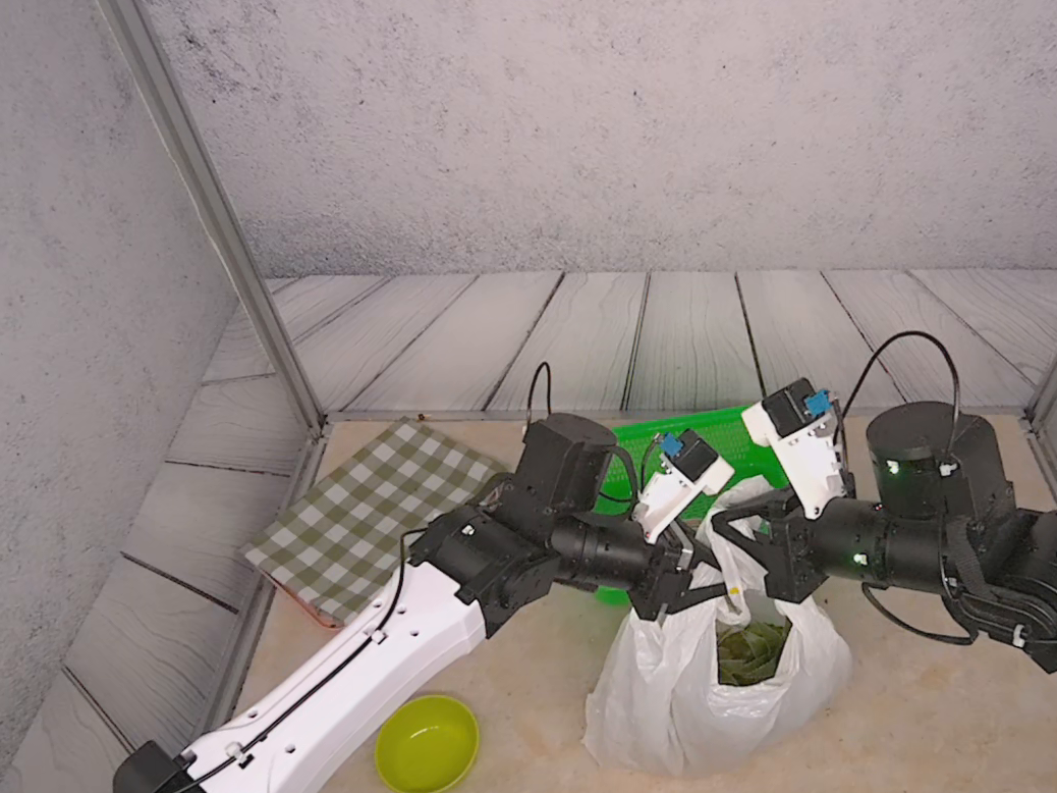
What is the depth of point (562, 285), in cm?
109.7
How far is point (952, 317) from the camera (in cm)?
114.5
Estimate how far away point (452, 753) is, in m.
0.857
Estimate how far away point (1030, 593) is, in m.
0.423
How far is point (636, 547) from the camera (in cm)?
61.4
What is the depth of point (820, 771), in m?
0.873
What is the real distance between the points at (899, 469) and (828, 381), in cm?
80.0
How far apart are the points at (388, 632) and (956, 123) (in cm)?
86.9
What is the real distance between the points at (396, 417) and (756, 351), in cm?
58.5
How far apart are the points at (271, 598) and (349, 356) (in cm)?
38.5
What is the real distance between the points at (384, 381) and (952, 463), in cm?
99.6
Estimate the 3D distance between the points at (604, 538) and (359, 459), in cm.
69.2
